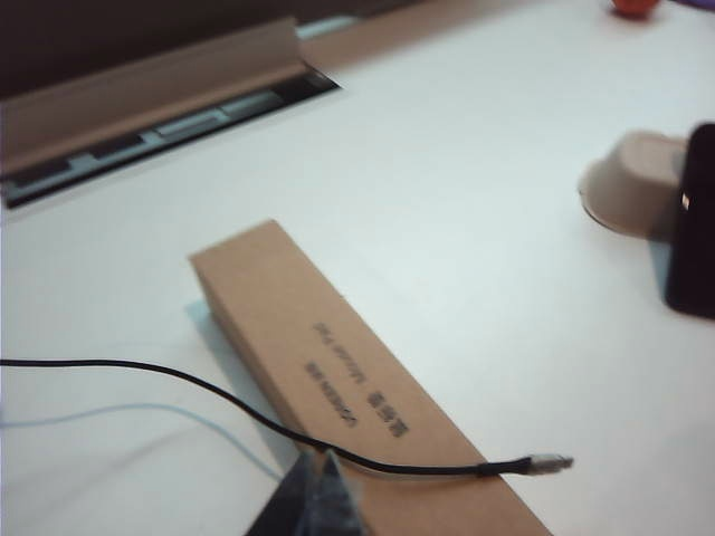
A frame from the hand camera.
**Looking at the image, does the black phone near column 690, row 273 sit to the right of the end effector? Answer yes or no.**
yes

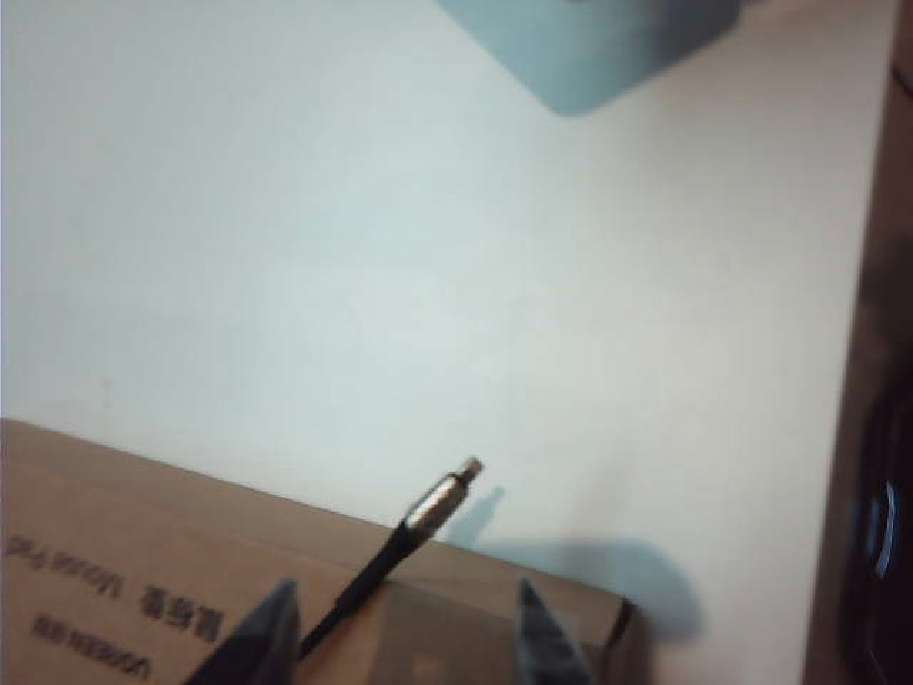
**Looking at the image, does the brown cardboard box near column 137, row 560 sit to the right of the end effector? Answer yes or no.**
no

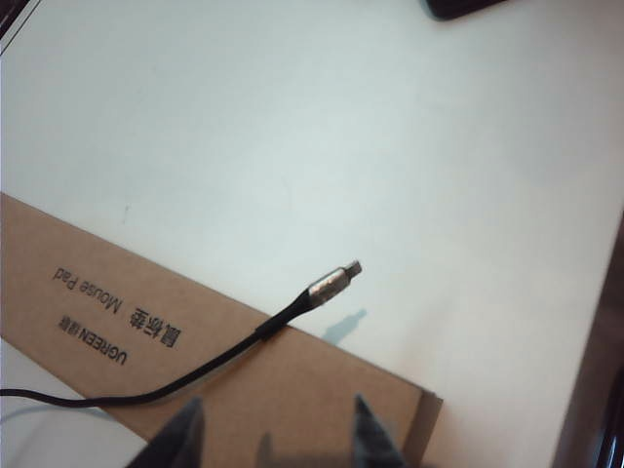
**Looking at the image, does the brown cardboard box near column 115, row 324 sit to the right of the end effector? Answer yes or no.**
no

